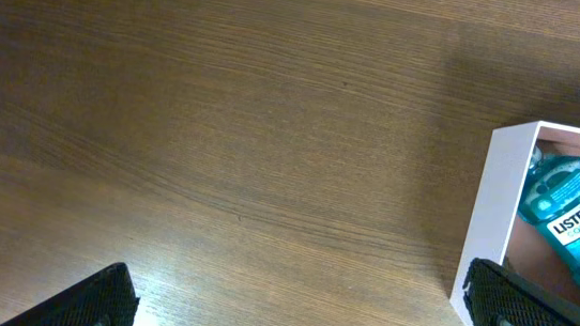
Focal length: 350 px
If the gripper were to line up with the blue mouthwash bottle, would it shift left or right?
Right.
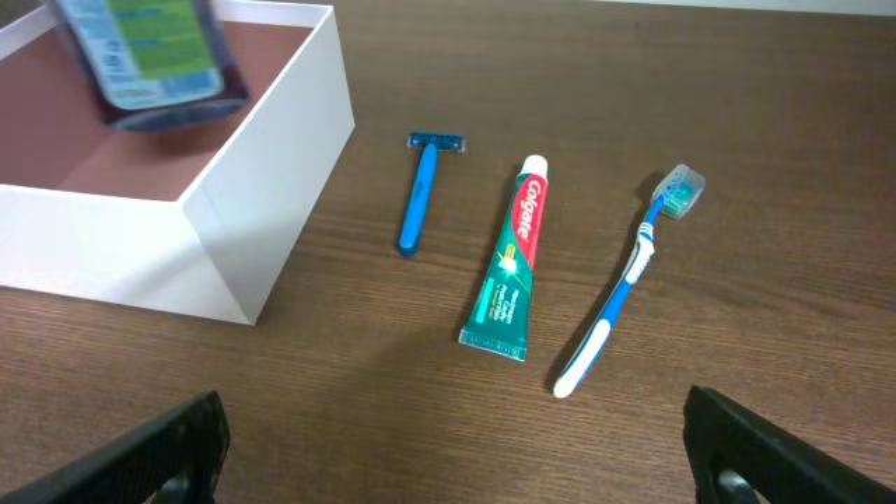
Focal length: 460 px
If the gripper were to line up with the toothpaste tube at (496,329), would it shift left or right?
Right.
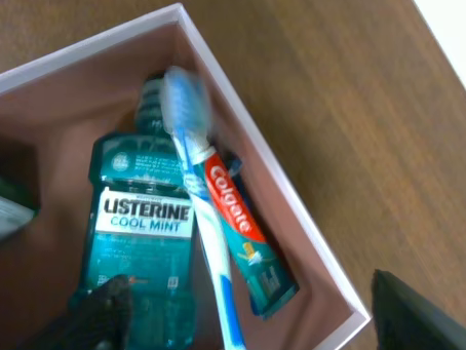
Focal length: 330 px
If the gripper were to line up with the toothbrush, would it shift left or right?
Left.
